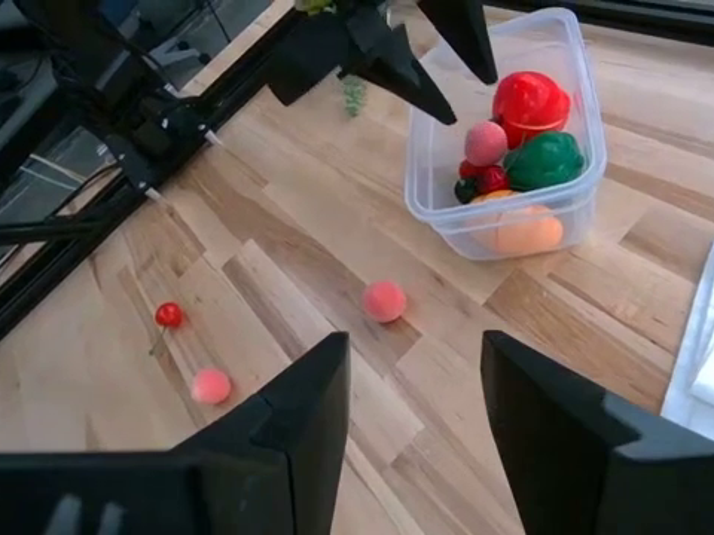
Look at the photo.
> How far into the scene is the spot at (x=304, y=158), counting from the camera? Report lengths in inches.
Approximately 21.3 inches.
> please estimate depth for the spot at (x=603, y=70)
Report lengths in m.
Approximately 0.407 meters.
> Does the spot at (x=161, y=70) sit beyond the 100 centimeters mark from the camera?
No.
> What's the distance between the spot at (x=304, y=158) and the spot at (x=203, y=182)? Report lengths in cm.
Approximately 15.5 centimeters.
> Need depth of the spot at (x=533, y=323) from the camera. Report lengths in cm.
Approximately 32.3 centimeters.
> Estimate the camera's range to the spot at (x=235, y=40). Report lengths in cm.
Approximately 78.3 centimeters.
